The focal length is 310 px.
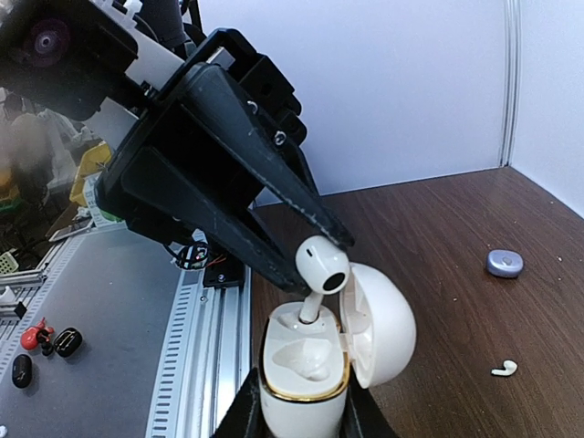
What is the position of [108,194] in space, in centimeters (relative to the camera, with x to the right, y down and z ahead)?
(-7.6, -0.9, 10.9)

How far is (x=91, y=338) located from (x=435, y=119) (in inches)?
33.69

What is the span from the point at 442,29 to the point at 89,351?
94.5cm

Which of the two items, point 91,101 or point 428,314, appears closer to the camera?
point 91,101

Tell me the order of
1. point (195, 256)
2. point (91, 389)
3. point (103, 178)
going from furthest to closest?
point (195, 256)
point (91, 389)
point (103, 178)

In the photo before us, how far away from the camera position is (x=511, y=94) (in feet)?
2.13

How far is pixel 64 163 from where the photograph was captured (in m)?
1.01

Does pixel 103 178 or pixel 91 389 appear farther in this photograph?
pixel 91 389

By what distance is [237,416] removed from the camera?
6.5 cm

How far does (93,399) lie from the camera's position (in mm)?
304

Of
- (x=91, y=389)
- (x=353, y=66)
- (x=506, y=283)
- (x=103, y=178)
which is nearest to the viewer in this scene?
(x=103, y=178)

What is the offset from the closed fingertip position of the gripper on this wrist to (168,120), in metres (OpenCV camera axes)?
(-0.050, -0.091, 0.014)

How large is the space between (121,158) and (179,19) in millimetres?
107

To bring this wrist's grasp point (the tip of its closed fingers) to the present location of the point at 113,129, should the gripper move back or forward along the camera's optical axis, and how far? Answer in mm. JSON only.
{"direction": "forward", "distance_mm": 24}

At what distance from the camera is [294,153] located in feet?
0.45

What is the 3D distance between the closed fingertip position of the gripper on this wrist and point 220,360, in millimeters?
311

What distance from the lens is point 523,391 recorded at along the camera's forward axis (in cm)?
24.8

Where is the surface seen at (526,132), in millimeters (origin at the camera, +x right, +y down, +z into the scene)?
(613, -224, 648)

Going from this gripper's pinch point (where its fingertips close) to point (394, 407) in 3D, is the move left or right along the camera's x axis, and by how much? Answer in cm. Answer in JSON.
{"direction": "right", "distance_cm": 10.4}

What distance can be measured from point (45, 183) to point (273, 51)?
3241 mm

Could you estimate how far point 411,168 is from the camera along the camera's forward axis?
749 millimetres

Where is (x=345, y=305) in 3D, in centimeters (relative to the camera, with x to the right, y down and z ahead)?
(1.4, 2.6, 8.7)

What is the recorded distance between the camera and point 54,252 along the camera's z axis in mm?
639

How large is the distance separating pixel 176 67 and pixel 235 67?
0.03 m

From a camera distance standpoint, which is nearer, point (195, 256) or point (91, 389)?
point (91, 389)

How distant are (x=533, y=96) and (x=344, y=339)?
851mm

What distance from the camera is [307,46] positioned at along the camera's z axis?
0.58 meters
